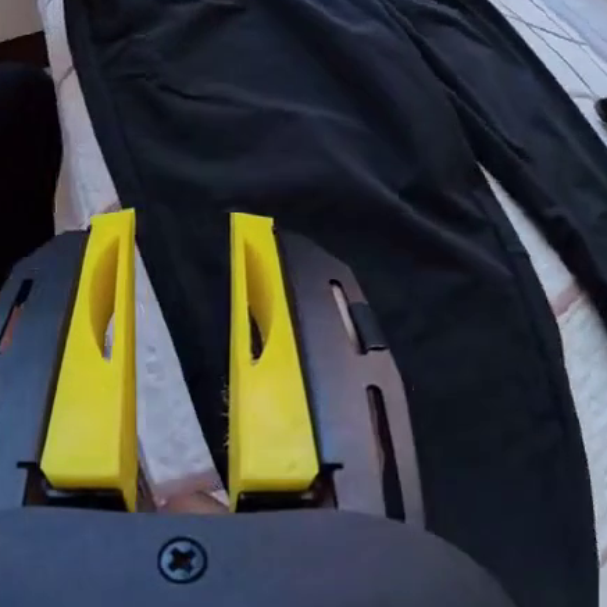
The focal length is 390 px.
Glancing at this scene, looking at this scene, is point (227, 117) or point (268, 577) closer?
point (268, 577)

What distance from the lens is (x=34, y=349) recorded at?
0.067 meters

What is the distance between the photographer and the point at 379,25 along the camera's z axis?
1.001 feet

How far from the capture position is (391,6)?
335mm

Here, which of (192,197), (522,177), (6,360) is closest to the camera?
(6,360)

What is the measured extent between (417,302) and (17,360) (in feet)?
0.719

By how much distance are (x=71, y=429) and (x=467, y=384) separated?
22.2 cm

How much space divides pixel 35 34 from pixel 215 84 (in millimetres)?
1227

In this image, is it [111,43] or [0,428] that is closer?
[0,428]

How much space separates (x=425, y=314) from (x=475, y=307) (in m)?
0.038

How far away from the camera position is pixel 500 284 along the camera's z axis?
258 mm

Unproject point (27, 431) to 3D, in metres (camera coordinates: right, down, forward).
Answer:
(-0.048, 0.025, 0.056)

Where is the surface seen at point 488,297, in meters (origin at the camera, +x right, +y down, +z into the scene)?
(0.124, -0.002, 0.252)

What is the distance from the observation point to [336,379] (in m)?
0.081

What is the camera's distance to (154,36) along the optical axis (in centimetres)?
28.3

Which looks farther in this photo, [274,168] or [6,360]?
[274,168]

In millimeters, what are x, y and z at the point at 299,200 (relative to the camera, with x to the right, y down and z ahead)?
(-1, -66, 248)

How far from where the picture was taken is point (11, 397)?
0.193ft

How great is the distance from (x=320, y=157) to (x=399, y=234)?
0.075m

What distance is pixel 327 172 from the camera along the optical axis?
0.843ft

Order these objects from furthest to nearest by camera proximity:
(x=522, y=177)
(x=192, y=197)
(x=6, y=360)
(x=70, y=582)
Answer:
(x=522, y=177) > (x=192, y=197) > (x=6, y=360) > (x=70, y=582)

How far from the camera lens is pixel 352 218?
250 millimetres

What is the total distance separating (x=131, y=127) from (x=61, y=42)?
19.1cm
